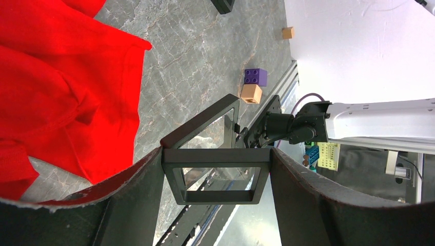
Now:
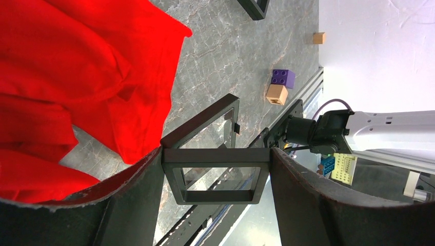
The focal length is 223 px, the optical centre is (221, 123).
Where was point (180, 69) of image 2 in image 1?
[145, 83]
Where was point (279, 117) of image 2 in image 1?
[257, 115]
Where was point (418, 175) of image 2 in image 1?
[396, 153]
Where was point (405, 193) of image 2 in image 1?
[387, 172]
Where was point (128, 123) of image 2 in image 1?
[94, 146]
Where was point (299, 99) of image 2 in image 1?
[276, 95]
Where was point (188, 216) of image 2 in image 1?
[173, 228]
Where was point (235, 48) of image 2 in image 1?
[202, 54]
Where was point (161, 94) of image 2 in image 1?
[127, 110]
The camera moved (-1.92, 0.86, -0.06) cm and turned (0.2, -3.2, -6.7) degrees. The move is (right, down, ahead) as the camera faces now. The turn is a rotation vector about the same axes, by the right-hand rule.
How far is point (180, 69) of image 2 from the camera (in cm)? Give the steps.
In image 1: (145, 83)
Lens distortion: small
Without the rotation = (145, 83) rotated by (-0.2, 3.2, 6.7) degrees = (164, 77)
Shift in x = 164 − 180 = -16 px
Pixels from centre = 164 − 221 = -57 px
Depth = (focal length × move right − pixels from centre × move ahead) / shift = (223 × (-1.92) − (-57) × (-0.06)) / (-16) = (-428.16 − 3.42) / (-16) = -431.58 / (-16) = 27.0 cm
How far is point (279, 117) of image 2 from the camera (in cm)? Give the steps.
In image 1: (257, 115)
Lens distortion: small
Without the rotation = (257, 115) rotated by (-0.2, 3.2, 6.7) degrees = (271, 121)
Shift in x = 271 − 279 = -8 px, too small to triangulate
Estimated depth ≈ 50.9 cm
